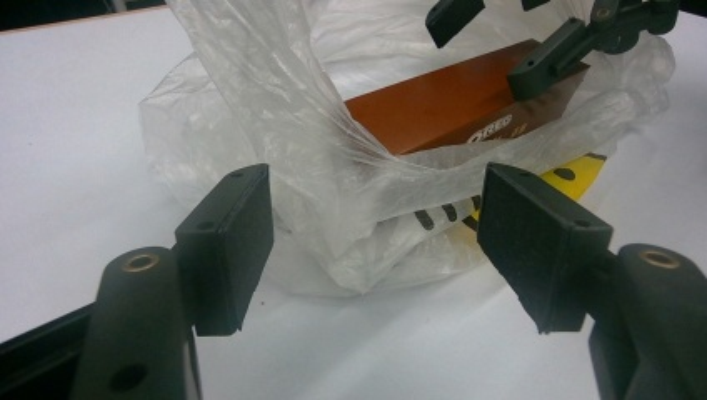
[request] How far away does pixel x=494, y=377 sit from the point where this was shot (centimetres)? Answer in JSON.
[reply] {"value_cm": 15.5}
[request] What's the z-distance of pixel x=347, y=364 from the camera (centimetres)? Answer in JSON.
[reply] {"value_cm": 15.2}
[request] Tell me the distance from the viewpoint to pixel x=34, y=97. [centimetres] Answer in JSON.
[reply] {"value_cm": 25.4}
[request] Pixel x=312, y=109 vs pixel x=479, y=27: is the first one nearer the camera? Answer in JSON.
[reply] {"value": true}
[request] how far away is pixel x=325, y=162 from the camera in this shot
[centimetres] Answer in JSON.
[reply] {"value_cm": 13.1}
